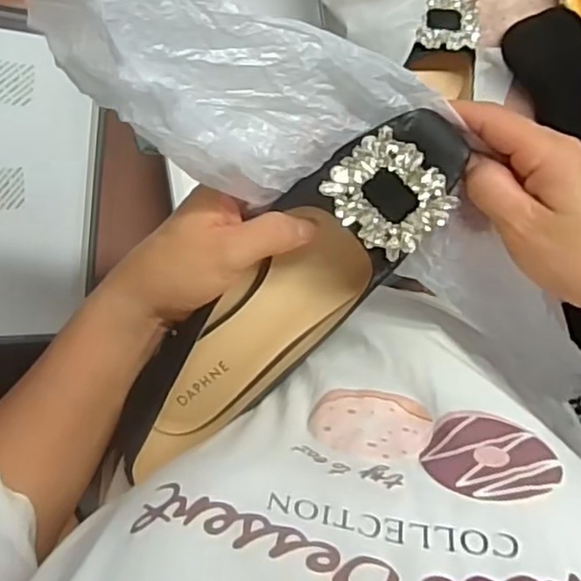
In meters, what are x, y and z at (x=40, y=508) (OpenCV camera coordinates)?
(-0.145, 0.122, 0.374)

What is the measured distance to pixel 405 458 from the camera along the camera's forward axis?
31.0 centimetres

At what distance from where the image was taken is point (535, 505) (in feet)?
0.921

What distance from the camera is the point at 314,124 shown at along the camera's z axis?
0.335m

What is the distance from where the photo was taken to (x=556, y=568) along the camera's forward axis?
10.18 inches

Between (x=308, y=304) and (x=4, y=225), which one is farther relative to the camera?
(x=4, y=225)

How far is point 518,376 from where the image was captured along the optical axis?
466 millimetres

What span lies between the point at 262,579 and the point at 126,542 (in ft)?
0.193

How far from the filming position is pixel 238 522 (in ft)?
0.877

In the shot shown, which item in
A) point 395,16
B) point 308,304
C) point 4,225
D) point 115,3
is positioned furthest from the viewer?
point 4,225

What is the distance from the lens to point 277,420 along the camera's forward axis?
0.346m

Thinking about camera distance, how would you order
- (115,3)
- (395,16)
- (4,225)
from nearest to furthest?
(115,3)
(395,16)
(4,225)

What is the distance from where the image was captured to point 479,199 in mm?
353

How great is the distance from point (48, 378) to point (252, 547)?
0.166 meters

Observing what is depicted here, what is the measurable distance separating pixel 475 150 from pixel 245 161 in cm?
12.8

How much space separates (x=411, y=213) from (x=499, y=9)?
35.1 cm

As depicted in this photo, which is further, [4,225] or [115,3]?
[4,225]

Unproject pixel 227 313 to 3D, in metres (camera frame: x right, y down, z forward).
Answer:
(-0.041, 0.012, 0.398)

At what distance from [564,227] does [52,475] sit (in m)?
0.302

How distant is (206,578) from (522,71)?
52.5 centimetres

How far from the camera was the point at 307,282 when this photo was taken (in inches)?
15.93

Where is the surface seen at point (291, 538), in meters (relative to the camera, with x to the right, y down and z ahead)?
(-0.002, 0.091, 0.262)
